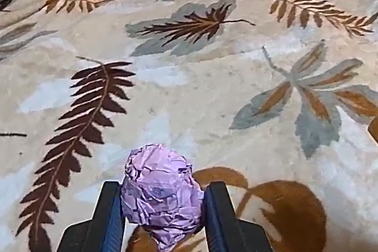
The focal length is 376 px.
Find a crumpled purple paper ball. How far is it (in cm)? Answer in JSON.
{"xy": [161, 203], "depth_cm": 10.6}
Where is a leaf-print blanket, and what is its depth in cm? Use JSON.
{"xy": [198, 55], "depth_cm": 38.5}
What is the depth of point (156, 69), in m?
0.371
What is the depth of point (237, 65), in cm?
36.5
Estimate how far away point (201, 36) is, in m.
0.424
